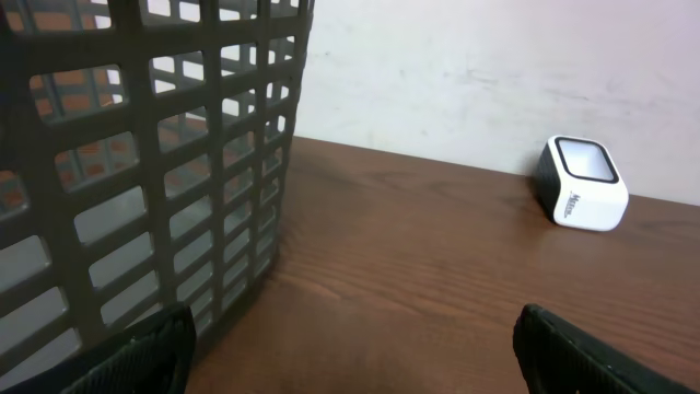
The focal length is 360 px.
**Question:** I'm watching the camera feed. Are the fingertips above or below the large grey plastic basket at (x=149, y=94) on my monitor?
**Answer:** The fingertips appear below the large grey plastic basket at (x=149, y=94) in the camera image.

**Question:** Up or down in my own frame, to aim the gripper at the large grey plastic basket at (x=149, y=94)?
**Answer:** The gripper should go up.

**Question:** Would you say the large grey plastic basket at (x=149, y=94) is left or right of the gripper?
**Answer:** Left, no doubt.

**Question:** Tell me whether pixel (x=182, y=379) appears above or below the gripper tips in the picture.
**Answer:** In the picture, pixel (x=182, y=379) is below the gripper tips.

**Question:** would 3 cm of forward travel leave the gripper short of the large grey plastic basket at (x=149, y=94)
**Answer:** Yes

